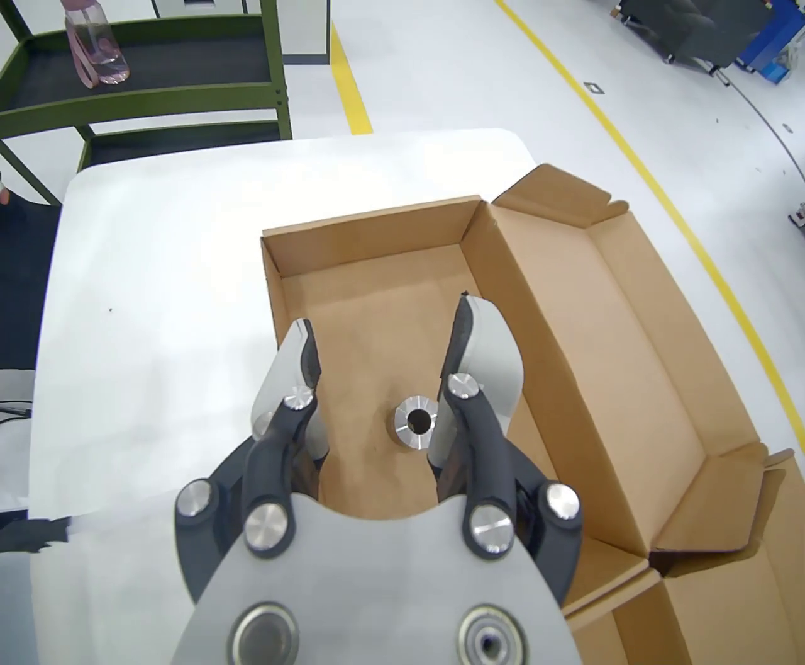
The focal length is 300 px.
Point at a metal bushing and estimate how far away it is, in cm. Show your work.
Location: (415, 416)
Endpoints: (406, 446), (419, 395)
Size in the image = √((419 − 406)² + (446 − 395)²) = 53 px
True size ≈ 3.7 cm
Distance = focal length × true size ÷ size in the image = 300 × 3.7 ÷ 53 = 20.9 cm
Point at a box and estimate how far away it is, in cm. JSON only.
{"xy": [630, 409], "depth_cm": 24.6}
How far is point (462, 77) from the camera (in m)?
1.505
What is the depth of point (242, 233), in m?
0.324
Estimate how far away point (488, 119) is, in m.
1.388
